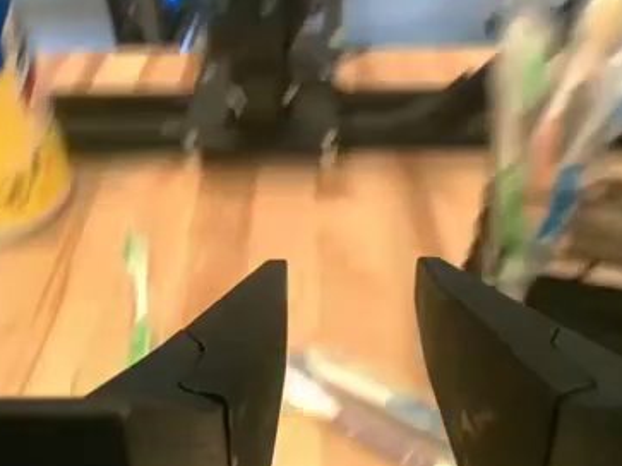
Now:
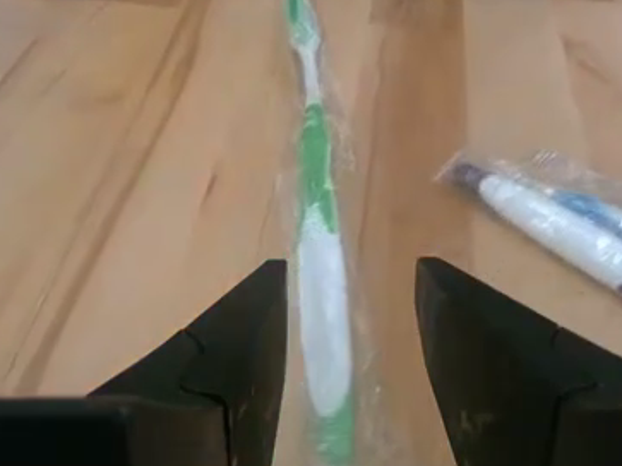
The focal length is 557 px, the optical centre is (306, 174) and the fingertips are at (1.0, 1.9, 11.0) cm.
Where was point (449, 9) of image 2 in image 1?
[245, 221]
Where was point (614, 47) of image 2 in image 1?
[352, 235]
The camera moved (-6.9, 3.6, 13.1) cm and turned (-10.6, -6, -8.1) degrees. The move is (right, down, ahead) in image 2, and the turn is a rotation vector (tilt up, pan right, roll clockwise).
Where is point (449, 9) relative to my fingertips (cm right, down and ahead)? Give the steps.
Same point in image 1: (245, 221)
Lens distortion: small
Corrected for the turn = (245, 221) rotated by (10.6, 6, 8.1) degrees = (305, 113)
Parallax in x = 305 − 449 = -144 px
Pixels from centre = 305 − 306 = -1 px
Depth = (focal length × move right − pixels from centre × move ahead) / parallax = (557 × (-6.9) − (-1) × 13.1) / (-144) = (-3843.3 − (-13.1)) / (-144) = -3830.2 / (-144) = 26.6 cm
Right of the camera = (x − centre x) × depth / focal length = (449 − 306) × 26.6 / 557 = 6.8 cm
Down from the camera = (y − centre y) × depth / focal length = (9 − 174) × 26.6 / 557 = -7.9 cm
Offset = (right, down, depth) − fingertips = (6.8, -7.9, 26.6) − (1.0, 1.9, 11.0) = (5.8, -9.8, 15.6) cm
Between the fingers? no
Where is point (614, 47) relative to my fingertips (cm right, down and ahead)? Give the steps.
Same point in image 1: (352, 235)
Lens distortion: small
Corrected for the turn = (352, 235) rotated by (10.6, 6, 8.1) degrees = (409, 142)
Parallax in x = 409 − 614 = -205 px
Pixels from centre = 409 − 306 = 103 px
Depth = (focal length × move right − pixels from centre × move ahead) / parallax = (557 × (-6.9) − 103 × 13.1) / (-205) = (-3843.3 − 1349.3) / (-205) = -5192.6 / (-205) = 25.3 cm
Right of the camera ≈ 14.1 cm
Down from the camera ≈ -5.9 cm
Offset = (right, down, depth) − fingertips = (14.1, -5.9, 25.3) − (1.0, 1.9, 11.0) = (13.1, -7.8, 14.3) cm
Between the fingers? no
